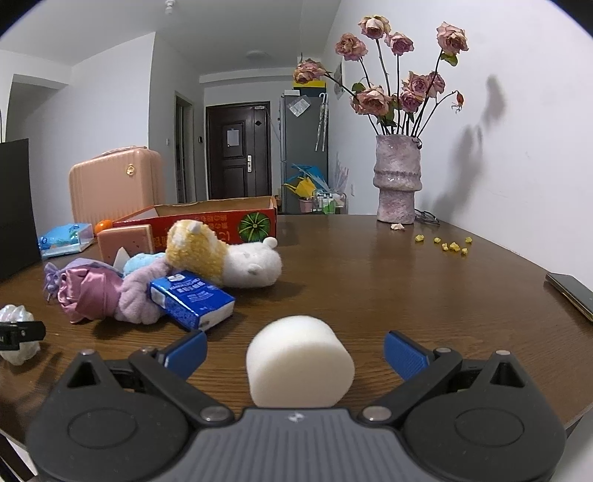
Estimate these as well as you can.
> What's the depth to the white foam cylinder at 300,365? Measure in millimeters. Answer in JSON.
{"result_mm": 135}
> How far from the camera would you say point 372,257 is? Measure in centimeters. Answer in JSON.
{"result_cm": 44.0}
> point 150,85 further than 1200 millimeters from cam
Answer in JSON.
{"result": true}
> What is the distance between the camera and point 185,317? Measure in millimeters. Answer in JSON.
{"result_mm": 225}
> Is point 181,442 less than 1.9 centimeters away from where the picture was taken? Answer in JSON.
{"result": false}
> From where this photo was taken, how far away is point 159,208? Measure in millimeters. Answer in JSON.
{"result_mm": 648}
